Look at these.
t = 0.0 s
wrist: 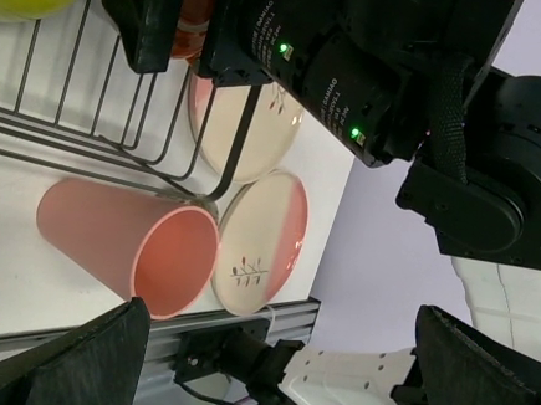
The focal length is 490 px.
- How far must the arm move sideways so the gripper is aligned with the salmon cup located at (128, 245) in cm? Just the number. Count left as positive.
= 11.0
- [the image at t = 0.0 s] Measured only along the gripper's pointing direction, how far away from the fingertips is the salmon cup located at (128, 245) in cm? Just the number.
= 12.7
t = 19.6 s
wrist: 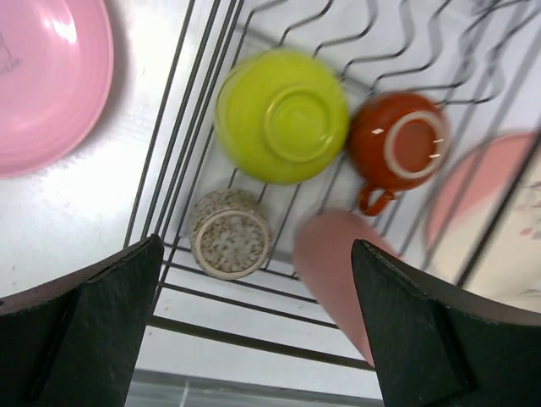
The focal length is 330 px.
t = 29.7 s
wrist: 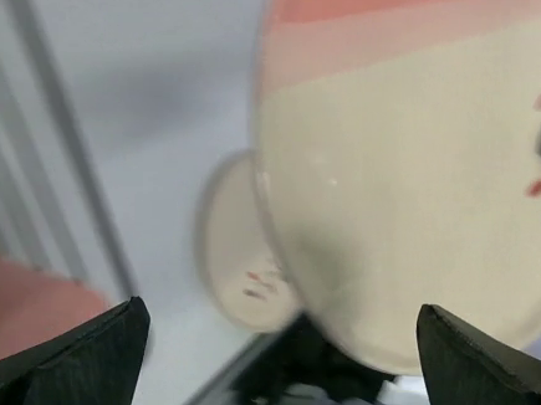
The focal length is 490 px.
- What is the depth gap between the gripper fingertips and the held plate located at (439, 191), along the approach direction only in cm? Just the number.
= 4.9
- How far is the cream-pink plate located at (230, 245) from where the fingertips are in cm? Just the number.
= 39.4
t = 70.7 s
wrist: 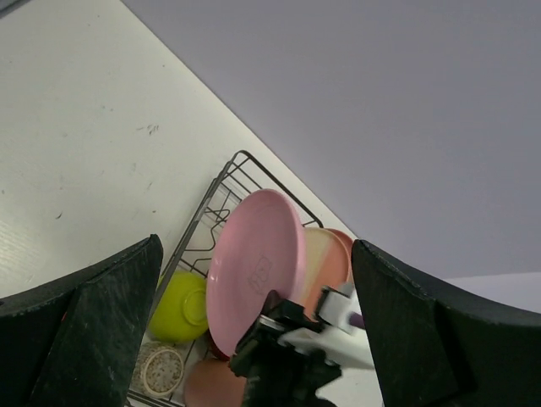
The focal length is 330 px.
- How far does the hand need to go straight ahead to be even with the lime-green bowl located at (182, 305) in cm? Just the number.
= 10.4
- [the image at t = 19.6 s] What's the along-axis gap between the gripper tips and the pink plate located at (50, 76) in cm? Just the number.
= 15.4
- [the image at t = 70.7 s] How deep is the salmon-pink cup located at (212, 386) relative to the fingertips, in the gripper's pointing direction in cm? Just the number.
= 1.8
